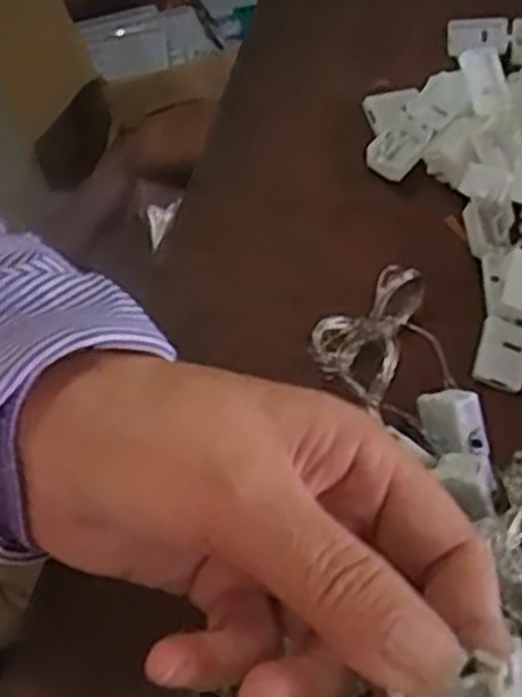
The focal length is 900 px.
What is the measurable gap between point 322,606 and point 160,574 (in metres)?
0.069

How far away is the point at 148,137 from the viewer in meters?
0.931

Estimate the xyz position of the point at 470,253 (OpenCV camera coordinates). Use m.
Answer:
(0.088, -0.040, 0.377)

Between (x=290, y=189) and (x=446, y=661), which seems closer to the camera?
(x=446, y=661)

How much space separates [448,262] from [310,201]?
65 millimetres

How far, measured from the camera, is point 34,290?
0.244 metres

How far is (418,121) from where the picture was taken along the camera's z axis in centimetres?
39.2

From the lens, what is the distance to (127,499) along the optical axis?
221 mm

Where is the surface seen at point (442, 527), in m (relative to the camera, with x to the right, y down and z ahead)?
(0.047, 0.046, 0.234)

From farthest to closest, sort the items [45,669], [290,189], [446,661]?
[290,189], [45,669], [446,661]

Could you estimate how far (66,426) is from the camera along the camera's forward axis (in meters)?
0.225

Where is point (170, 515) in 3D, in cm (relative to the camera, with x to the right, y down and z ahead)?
(-2.2, 4.0, 21.8)

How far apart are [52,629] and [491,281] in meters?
0.214

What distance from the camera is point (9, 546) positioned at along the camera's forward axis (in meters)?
0.255

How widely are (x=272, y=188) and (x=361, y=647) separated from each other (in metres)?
0.237

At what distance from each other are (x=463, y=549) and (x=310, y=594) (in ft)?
0.168

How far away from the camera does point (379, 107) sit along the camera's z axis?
40.0 centimetres

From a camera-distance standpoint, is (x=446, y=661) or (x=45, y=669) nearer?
(x=446, y=661)

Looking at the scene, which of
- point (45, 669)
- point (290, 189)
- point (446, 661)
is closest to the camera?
point (446, 661)

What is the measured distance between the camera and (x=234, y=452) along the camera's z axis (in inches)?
8.43

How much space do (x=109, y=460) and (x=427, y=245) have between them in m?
0.205

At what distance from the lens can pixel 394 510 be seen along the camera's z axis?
23.4 cm
